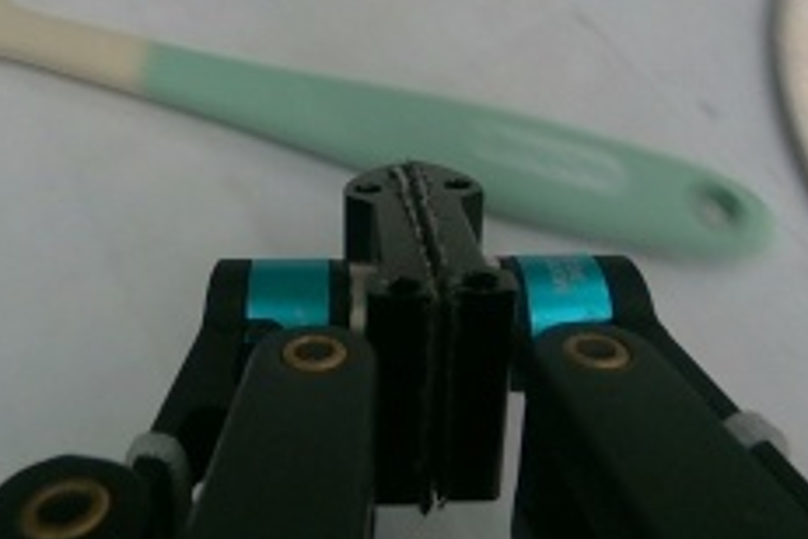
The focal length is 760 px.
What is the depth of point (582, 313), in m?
0.072
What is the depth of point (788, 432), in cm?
10.4
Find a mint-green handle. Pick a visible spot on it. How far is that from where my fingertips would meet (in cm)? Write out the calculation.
Where the fingertips would meet: at (387, 246), depth ~ 11.2 cm
Mint-green handle: at (578, 183), depth ~ 12.3 cm
Forward = object depth - fingertip depth = 12.3 - 11.2 = 1.1 cm
Right of the fingertips ~ 3.2 cm
Down from the fingertips ~ -1.0 cm
Distance = sqrt(forward**2 + right**2 + down**2) = sqrt(1.1**2 + 3.2**2 + (-1.0)**2) = 3.5 cm
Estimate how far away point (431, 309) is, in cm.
7.2
